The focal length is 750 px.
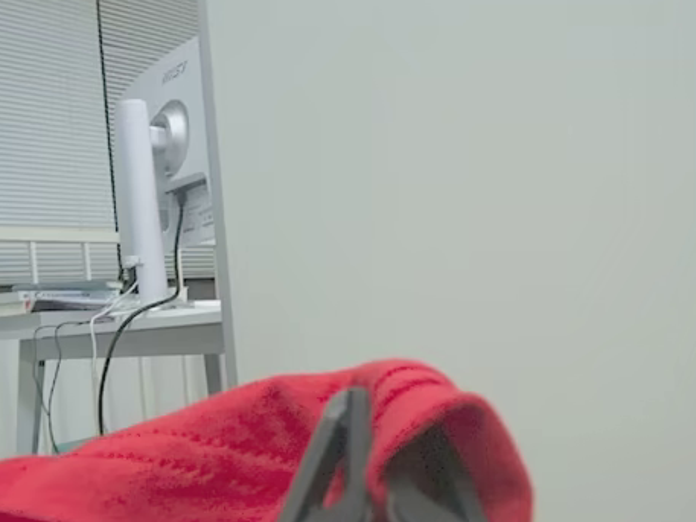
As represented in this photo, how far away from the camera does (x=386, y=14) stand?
853mm

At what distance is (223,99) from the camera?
106.2 cm

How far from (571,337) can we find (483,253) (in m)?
0.12

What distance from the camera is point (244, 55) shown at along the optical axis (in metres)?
1.03

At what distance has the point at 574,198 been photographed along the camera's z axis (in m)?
0.69

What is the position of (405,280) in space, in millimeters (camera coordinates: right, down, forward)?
(63, 23, 830)

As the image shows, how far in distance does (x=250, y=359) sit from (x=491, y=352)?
1.222 ft

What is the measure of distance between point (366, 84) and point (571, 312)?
0.36 metres

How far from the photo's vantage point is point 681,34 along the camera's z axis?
24.63 inches

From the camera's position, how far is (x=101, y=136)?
2.43 meters

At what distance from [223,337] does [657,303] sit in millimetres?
646

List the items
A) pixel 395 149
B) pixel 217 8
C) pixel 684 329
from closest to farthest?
pixel 684 329, pixel 395 149, pixel 217 8

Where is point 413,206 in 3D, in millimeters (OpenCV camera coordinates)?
(71, -59, 826)

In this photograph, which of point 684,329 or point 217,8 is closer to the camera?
point 684,329

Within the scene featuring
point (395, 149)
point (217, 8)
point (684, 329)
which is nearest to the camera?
point (684, 329)

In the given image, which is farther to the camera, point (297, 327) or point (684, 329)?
point (297, 327)

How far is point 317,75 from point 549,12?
12.55 inches

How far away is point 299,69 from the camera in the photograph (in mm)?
954

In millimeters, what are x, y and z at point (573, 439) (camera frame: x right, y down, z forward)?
(207, 165, 687)

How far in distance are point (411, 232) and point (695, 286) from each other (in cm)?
30.6

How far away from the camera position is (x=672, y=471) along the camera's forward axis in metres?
0.62

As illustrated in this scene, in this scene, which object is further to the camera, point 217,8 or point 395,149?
point 217,8

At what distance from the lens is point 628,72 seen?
25.94 inches
